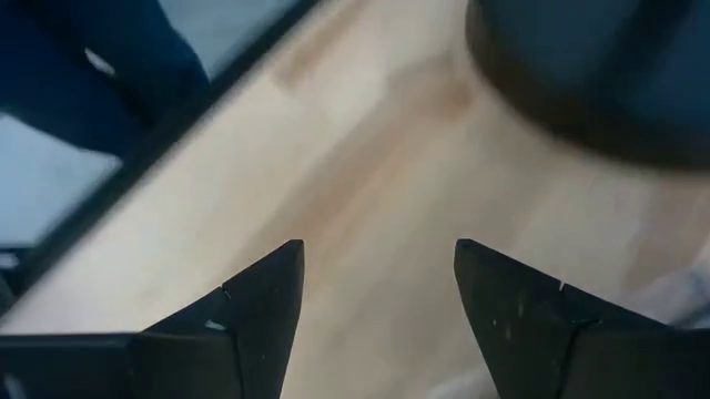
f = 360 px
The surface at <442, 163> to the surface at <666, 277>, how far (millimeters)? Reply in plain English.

The straight-line distance between the surface at <442, 163> and the surface at <666, 277> is 79 mm.

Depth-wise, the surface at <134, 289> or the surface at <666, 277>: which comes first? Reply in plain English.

Looking at the surface at <134, 289> and the surface at <666, 277>, what sits nearer the lens is the surface at <666, 277>.

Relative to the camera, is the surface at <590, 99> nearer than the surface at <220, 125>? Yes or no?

yes

